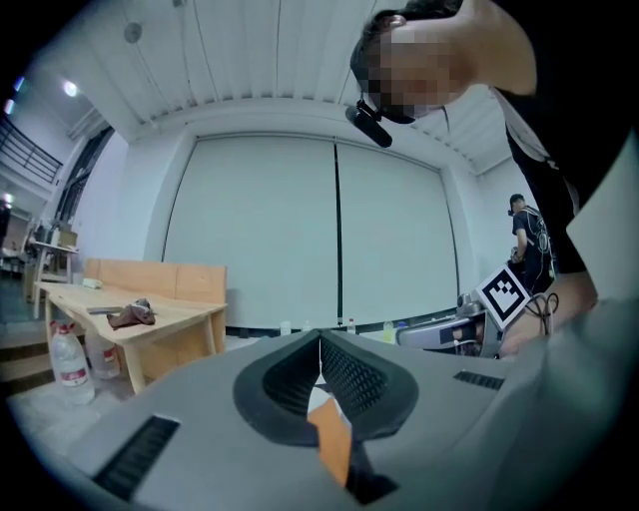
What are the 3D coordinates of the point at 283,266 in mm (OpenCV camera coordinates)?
(-306, 95, 1268)

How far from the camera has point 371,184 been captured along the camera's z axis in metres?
1.546

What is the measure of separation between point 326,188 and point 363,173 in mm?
516

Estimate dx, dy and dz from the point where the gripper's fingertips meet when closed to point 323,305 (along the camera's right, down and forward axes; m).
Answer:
(0.038, 0.383, 1.160)

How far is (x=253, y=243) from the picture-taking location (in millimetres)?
1259

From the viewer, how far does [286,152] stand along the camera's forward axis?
1.450 meters

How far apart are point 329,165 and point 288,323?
63.67 inches

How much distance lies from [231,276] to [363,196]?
1516 mm

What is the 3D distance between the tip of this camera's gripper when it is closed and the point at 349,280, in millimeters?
1266

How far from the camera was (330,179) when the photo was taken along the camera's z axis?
4.831 ft

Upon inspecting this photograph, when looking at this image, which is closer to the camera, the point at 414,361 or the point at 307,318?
the point at 414,361

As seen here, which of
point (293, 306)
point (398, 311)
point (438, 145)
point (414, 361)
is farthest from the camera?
point (438, 145)

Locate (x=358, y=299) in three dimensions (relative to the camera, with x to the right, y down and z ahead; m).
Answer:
(0.367, 0.404, 1.321)

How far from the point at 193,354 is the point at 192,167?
188.0 cm

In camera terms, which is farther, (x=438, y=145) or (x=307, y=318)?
(x=438, y=145)

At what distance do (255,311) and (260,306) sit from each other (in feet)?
0.204

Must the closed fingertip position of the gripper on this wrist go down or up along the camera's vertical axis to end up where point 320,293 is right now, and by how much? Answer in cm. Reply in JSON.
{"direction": "down", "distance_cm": 27.8}

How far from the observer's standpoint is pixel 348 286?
1.325m

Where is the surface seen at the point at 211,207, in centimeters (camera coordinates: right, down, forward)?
(-104.4, -47.5, 124.3)

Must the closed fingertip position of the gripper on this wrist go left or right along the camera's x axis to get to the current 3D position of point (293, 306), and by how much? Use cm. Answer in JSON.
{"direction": "left", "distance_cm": 22.6}

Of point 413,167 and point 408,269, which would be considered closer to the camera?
point 408,269

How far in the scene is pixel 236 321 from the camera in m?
1.134

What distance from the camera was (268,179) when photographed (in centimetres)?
137.1

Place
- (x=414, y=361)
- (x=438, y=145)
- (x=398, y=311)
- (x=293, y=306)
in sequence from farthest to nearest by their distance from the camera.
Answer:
(x=438, y=145)
(x=398, y=311)
(x=293, y=306)
(x=414, y=361)

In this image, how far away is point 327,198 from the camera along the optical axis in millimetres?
1431

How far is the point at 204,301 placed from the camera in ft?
2.916

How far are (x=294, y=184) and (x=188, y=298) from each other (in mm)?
1352
